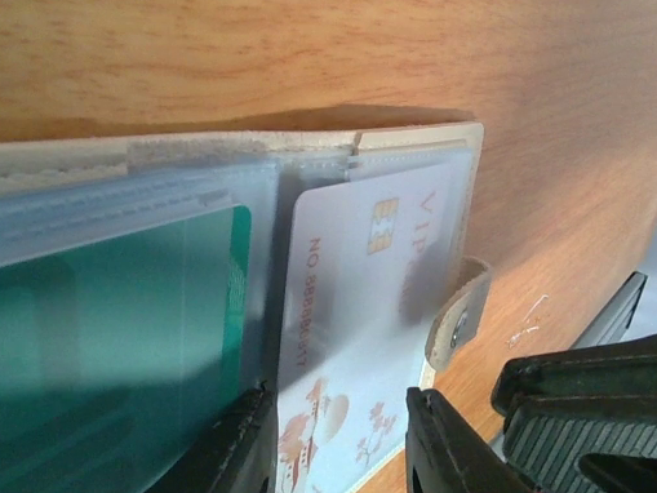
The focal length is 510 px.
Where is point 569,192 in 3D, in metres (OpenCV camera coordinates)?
(0.113, -0.025, 0.232)

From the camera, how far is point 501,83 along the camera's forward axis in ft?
0.462

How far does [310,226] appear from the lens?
8.6 centimetres

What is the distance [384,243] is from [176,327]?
1.96 inches

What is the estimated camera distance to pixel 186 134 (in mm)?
71

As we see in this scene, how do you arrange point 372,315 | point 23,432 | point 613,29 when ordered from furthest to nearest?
point 613,29 → point 372,315 → point 23,432

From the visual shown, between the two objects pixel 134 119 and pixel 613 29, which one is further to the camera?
pixel 613 29

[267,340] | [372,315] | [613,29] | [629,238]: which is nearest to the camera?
[267,340]

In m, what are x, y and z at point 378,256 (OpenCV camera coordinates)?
(0.011, 0.002, 0.106)

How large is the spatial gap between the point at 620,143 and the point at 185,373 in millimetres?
282

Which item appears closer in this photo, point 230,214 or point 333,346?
point 230,214

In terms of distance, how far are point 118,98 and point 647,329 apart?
709mm

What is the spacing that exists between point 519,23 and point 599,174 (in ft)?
0.515

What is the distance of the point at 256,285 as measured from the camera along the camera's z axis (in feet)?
0.270

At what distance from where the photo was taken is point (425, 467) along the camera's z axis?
8.3 cm

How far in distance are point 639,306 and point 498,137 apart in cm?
58.0

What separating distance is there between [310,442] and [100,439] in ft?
0.177

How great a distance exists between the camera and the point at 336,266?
0.095 m

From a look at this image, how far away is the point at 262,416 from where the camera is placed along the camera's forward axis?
85mm

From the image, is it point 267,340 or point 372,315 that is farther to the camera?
point 372,315

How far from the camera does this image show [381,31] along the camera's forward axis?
0.095 m

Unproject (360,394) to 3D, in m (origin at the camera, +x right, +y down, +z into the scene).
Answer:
(0.008, 0.035, 0.120)

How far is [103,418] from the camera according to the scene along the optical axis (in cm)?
6.5
